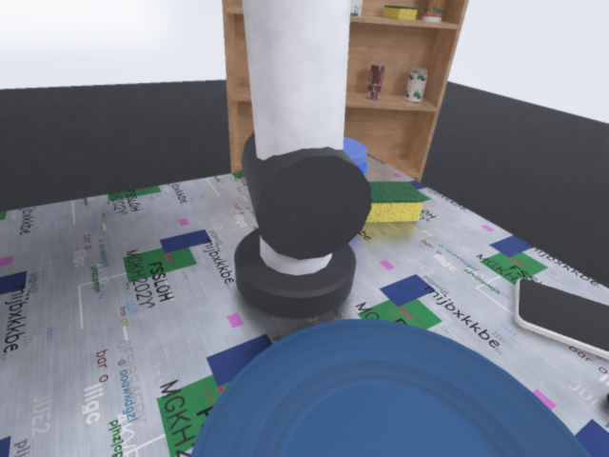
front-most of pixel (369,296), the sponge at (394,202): pixel (369,296)
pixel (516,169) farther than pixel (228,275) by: 208.3cm
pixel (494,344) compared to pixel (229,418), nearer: pixel (229,418)
